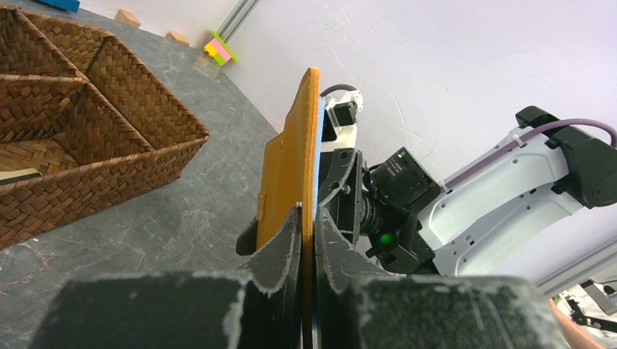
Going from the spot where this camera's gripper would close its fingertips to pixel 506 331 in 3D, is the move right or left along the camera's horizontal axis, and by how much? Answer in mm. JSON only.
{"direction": "right", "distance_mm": 21}

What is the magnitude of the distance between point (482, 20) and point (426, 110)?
222 mm

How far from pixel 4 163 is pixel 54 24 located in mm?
162

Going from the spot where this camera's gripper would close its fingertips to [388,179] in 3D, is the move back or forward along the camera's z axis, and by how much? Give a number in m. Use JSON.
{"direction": "forward", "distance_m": 0.199}

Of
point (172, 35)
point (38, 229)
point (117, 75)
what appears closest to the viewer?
point (38, 229)

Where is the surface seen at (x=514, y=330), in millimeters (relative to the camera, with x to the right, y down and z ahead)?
(20, 16, 32)

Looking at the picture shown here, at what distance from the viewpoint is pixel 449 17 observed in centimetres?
70.2

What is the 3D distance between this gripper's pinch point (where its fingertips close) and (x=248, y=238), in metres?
0.112

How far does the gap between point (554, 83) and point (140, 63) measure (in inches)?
30.60

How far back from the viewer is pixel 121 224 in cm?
30.8

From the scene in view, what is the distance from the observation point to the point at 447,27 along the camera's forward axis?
0.706 metres

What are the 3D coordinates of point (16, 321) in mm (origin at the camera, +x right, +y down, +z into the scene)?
(-194, 96, 205)

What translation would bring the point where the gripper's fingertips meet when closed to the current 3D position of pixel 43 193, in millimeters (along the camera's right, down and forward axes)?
(-179, -7, 59)

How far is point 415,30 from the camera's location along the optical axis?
0.727 m

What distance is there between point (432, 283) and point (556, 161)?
40.6 centimetres

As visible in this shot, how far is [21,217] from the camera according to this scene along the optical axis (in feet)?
0.692

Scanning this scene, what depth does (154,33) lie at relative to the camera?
2.345 ft

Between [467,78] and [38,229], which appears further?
[467,78]

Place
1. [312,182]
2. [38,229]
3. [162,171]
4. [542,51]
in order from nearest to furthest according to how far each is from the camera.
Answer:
[312,182]
[38,229]
[162,171]
[542,51]

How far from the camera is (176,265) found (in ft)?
1.056

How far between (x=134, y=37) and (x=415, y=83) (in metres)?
0.607

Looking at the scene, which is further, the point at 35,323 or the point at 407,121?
the point at 407,121

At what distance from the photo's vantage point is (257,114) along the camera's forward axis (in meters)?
0.810

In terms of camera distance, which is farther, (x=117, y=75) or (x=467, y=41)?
(x=467, y=41)

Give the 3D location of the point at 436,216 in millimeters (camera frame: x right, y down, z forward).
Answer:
(148, 50, 380)

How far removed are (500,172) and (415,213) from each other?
0.349 feet

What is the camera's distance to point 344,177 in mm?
277
